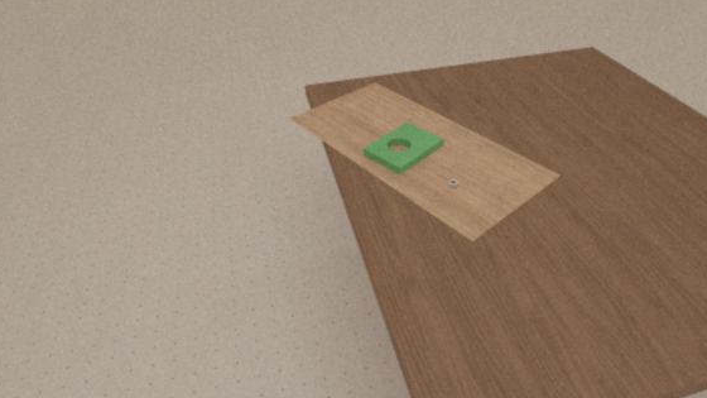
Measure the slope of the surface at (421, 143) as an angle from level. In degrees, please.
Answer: 1
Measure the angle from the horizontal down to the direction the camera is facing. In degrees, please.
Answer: 40
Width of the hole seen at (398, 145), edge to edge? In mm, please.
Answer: 51
